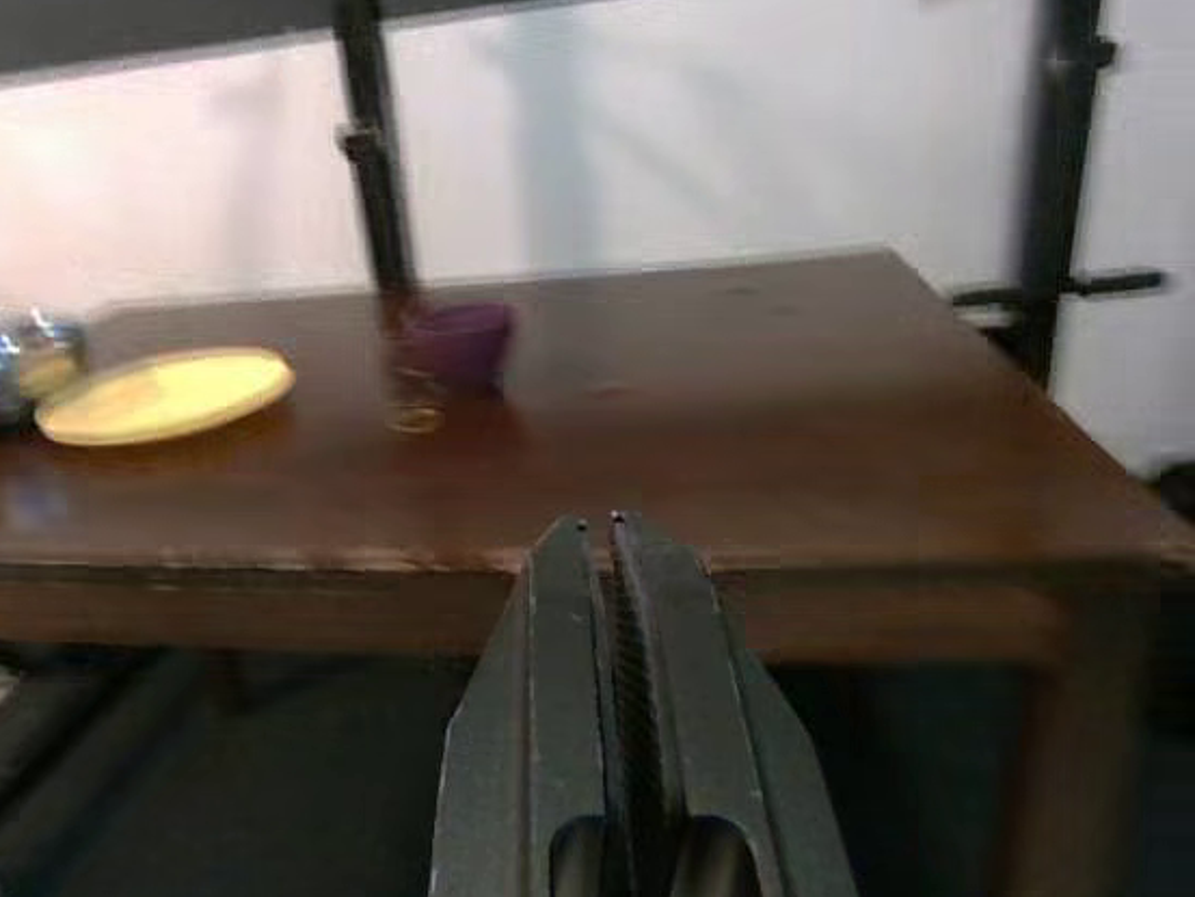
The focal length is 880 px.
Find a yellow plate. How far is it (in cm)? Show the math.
Location: (169, 396)
Opposite edges: (38, 422), (293, 371)
Apparent size = √((293 − 38)² + (422 − 371)²) = 260 px
Physical size ≈ 20.2 cm
Distance from the camera = focal length × physical size / apparent size = 880 × 20.2 / 260 = 68.4 cm
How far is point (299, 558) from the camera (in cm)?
47.3
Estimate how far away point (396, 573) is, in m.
0.449
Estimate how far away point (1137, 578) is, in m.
0.377
